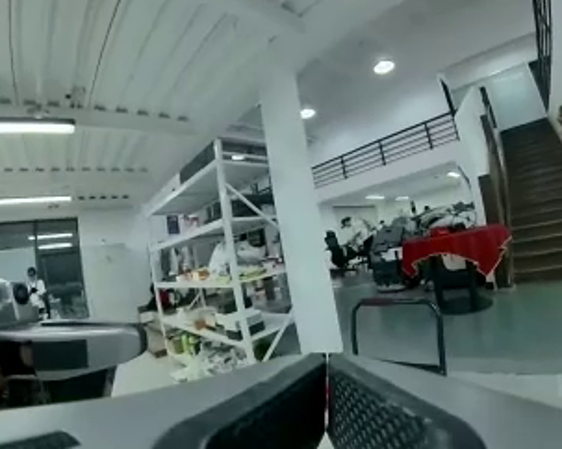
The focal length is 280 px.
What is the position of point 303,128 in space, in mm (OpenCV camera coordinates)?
(167, -777, 2207)

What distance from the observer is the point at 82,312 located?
5168 mm

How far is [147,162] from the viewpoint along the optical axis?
439.5 cm

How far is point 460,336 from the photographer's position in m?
1.753

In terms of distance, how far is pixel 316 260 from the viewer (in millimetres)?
2044

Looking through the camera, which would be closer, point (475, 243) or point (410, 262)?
point (475, 243)

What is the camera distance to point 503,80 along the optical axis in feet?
18.900

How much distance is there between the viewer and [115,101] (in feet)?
8.475

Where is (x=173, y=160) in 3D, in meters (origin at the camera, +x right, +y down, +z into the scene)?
(-1.552, -0.900, 3.938)

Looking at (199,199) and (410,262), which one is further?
(199,199)

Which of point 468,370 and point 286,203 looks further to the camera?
point 286,203

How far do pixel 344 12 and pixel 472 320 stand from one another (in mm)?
2612

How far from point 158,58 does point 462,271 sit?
3.827 meters

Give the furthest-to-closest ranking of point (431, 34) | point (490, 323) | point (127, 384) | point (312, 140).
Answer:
point (312, 140) > point (431, 34) > point (127, 384) > point (490, 323)

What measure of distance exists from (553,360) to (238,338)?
194.4 centimetres

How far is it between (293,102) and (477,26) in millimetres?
5996

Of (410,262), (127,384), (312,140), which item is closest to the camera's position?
(410,262)

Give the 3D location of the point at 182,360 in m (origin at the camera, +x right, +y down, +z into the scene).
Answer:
(-1.087, 1.452, 2.858)

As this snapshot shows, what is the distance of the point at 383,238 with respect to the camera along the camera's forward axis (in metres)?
3.952

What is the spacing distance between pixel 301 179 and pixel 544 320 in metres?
2.133

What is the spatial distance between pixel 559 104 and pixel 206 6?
5269mm

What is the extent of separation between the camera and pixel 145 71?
7.356 feet

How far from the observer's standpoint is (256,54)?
2256mm
